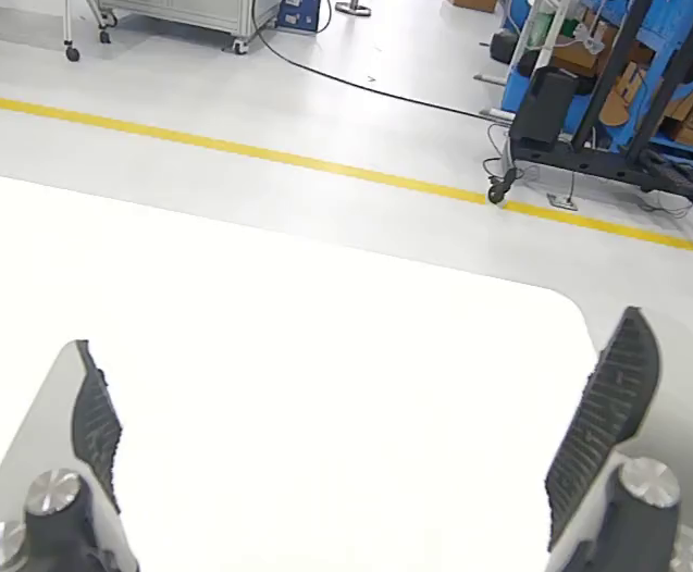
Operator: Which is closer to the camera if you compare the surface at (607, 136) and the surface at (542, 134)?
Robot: the surface at (542, 134)
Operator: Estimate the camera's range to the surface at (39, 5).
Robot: 307 centimeters
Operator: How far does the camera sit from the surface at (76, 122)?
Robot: 213 centimeters
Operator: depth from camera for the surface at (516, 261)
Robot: 189 centimeters
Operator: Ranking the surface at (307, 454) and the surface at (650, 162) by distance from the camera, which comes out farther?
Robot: the surface at (650, 162)
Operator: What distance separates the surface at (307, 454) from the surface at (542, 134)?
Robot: 223 centimeters
